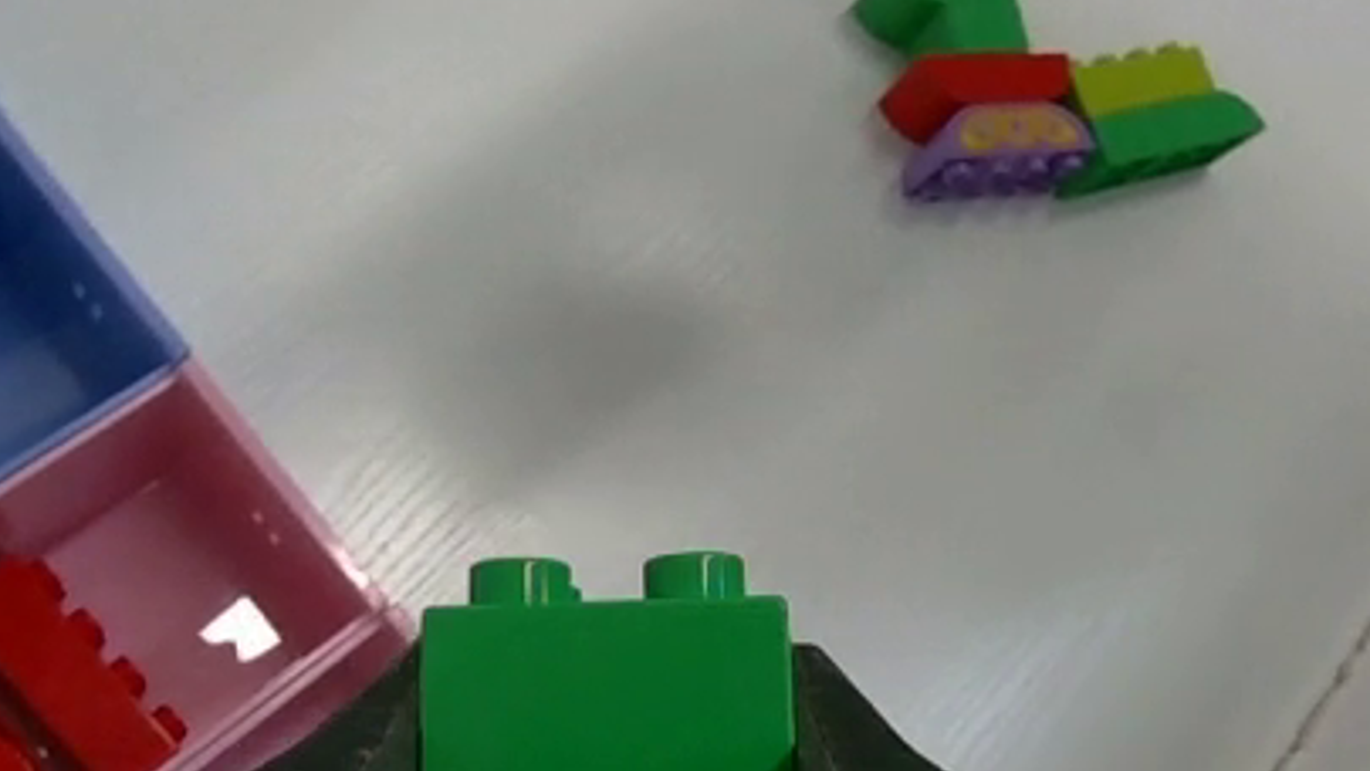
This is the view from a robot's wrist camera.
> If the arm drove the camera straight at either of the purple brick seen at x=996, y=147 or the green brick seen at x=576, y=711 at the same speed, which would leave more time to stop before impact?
the purple brick
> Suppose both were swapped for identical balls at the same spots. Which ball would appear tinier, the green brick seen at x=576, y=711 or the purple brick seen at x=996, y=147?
the purple brick
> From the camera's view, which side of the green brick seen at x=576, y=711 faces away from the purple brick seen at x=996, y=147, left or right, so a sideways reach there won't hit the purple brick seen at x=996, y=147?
left
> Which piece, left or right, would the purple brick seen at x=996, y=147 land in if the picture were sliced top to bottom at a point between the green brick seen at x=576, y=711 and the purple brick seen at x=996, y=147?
right
